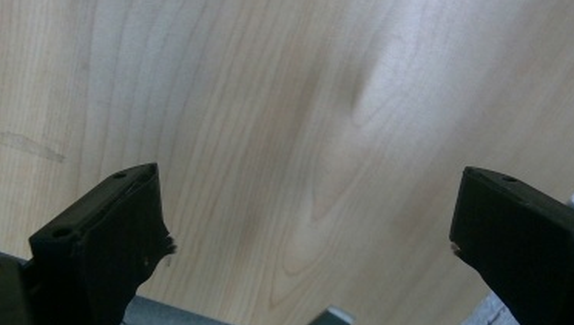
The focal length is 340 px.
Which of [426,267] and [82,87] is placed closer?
[82,87]

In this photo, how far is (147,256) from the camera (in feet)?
0.273

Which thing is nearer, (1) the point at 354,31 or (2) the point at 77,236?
(2) the point at 77,236

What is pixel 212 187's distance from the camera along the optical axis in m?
0.179

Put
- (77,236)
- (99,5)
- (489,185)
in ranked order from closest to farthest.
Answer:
(77,236) < (489,185) < (99,5)

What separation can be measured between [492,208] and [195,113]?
0.426 feet

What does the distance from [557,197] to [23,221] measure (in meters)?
0.297

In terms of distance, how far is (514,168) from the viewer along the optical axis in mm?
172

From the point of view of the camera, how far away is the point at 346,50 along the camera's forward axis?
15.1cm

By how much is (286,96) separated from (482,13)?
9.0 cm

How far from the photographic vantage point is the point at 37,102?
0.163 m

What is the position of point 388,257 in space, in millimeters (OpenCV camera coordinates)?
(58, 56, 195)

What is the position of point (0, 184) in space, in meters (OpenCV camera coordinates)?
(-0.161, 0.012, 0.181)

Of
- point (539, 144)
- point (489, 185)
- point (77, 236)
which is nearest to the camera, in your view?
point (77, 236)

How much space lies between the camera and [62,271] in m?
0.060

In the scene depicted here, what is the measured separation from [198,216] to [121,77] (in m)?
0.082

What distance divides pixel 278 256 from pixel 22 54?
0.543 feet

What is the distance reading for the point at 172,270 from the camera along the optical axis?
0.660ft

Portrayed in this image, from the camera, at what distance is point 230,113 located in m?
0.163

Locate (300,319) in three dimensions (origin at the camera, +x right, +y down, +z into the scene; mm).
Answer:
(8, 102, 214)

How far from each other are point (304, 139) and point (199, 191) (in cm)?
6.4

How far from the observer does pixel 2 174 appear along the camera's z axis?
17.9cm

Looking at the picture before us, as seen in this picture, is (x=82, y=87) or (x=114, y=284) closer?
(x=114, y=284)
